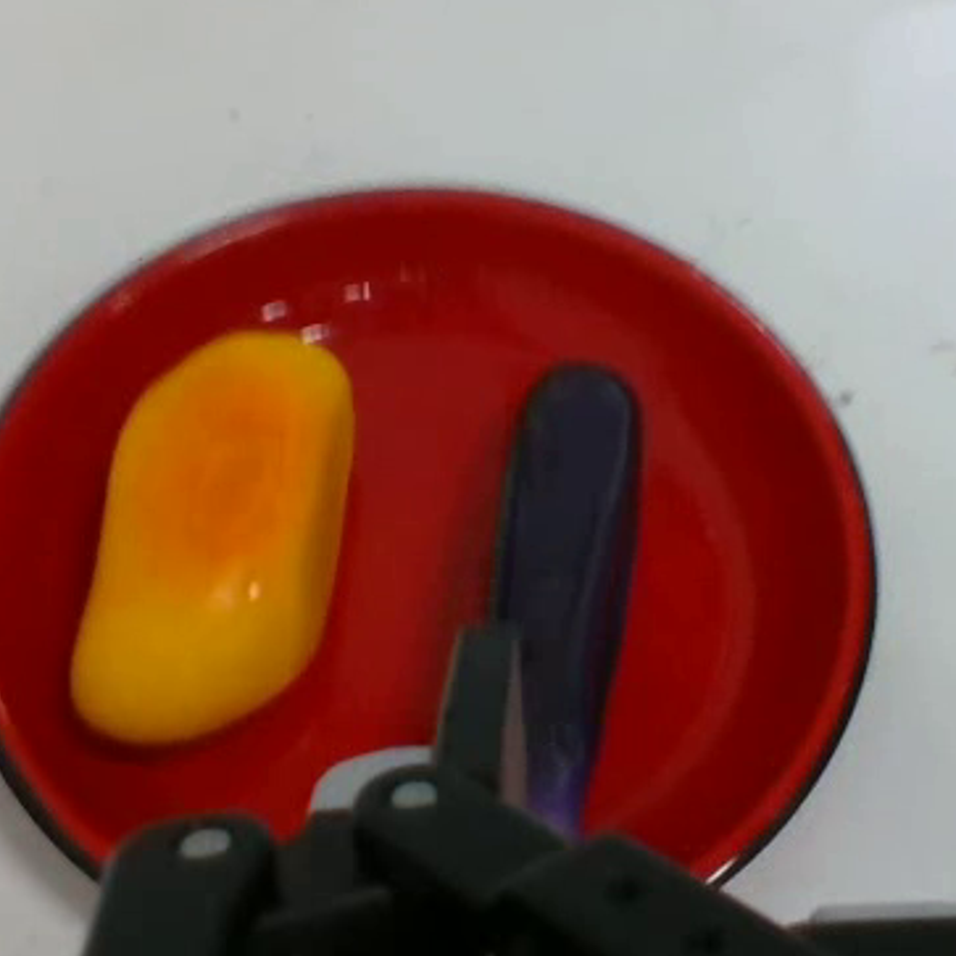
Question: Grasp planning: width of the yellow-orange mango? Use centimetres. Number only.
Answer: 6.0

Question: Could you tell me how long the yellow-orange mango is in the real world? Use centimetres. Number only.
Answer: 11.7

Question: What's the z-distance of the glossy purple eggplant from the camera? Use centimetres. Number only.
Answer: 41.8

